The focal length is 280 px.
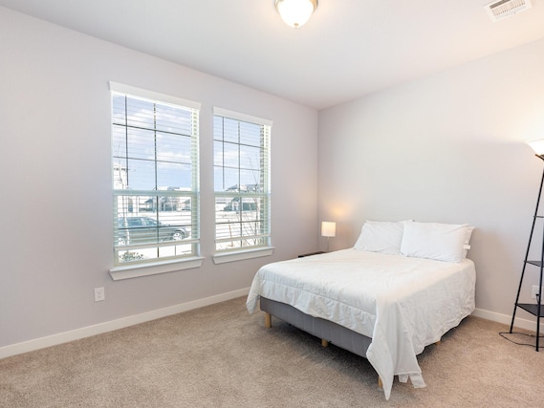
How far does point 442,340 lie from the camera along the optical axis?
2448 mm

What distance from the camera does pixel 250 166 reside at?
3780mm

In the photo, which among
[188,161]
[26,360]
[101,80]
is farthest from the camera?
[188,161]

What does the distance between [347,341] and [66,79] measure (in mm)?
3125

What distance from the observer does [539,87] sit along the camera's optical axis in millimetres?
2576

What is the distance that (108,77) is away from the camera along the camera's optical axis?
2.63 meters

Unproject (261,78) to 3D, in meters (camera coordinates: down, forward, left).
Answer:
(-1.51, 3.38, 0.13)

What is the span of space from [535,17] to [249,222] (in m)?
3.36

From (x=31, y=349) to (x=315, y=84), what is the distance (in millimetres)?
3869

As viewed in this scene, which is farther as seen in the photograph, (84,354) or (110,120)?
(110,120)

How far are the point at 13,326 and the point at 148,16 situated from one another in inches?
106

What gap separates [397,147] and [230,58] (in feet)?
7.47

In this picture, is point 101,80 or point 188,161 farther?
point 188,161

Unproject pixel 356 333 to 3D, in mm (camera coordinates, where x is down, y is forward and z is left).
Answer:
(908, 1960, -588)

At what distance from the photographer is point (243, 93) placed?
359 centimetres

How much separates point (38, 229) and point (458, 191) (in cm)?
406

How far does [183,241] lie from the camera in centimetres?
312

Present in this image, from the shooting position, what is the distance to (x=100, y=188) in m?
2.62

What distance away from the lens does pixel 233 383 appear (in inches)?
74.3

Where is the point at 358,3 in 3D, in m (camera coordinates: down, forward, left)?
(-1.49, 2.08, -0.64)

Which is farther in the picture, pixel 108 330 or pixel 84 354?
pixel 108 330

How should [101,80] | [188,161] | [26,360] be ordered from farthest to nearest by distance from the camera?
[188,161], [101,80], [26,360]

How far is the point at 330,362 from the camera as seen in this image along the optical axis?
2.12m
